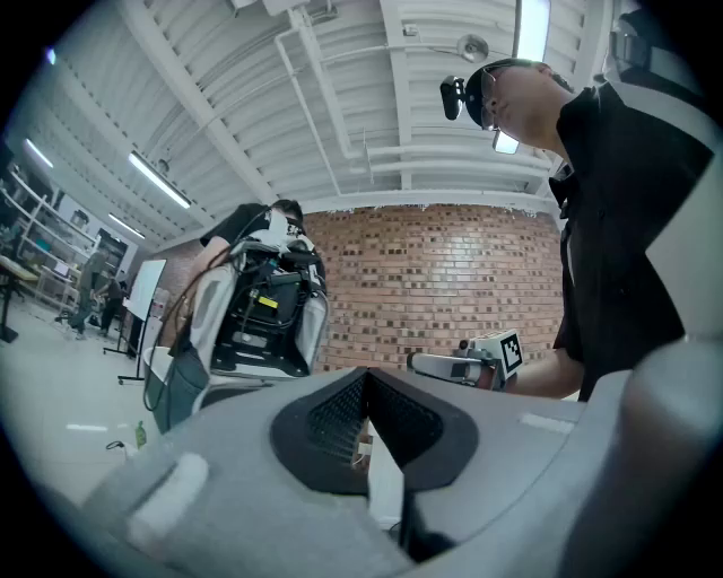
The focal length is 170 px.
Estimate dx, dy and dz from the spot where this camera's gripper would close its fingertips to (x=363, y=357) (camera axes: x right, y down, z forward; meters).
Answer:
(-0.018, 0.462, 1.037)

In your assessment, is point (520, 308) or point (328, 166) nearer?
point (520, 308)

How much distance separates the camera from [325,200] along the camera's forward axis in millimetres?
1737

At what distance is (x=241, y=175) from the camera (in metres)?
1.563

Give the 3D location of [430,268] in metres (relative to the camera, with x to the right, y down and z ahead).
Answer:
(0.531, -0.130, 1.314)

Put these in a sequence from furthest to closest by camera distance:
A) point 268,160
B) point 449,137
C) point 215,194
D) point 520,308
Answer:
point 215,194
point 268,160
point 449,137
point 520,308

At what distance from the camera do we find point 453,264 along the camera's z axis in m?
1.290

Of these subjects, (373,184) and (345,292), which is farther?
(373,184)

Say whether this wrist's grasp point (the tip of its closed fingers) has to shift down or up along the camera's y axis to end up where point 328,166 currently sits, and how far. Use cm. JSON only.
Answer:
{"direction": "up", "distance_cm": 111.4}

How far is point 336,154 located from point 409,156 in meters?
0.772

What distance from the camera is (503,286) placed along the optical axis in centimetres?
115.4

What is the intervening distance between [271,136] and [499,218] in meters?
2.482

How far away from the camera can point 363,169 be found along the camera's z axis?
1411 millimetres

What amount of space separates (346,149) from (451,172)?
3.782ft

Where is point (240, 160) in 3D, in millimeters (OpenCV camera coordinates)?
(-1408, -1400, 1427)

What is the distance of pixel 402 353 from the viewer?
1.114m

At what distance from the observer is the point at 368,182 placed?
1853mm

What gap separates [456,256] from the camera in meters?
1.310

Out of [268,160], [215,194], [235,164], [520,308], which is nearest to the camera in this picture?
[520,308]

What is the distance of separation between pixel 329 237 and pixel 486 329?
60.55 inches

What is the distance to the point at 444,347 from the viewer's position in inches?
42.64

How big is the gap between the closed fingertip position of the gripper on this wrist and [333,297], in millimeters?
1269

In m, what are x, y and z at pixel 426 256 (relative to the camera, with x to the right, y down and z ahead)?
(0.510, -0.227, 1.355)

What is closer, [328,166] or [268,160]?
[328,166]

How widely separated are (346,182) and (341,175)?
0.103 m

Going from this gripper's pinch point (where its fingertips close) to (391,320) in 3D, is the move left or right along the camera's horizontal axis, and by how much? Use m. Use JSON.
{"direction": "right", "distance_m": 0.186}

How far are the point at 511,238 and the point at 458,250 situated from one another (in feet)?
1.963
